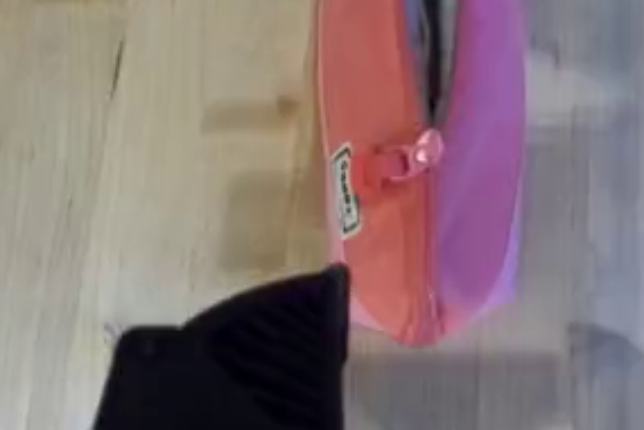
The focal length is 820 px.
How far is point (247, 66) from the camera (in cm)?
39.8
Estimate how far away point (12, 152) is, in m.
0.391
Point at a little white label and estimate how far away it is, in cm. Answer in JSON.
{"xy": [349, 209], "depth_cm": 32.2}
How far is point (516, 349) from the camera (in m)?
0.364
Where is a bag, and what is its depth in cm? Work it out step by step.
Location: (419, 5)
Opposite edges: (319, 88), (523, 88)
Span in the image = 523 - 319 = 204 px
Real span ≈ 8.1 cm
Distance = focal length · real span / span in the image = 820 · 8.1 / 204 = 32.6 cm
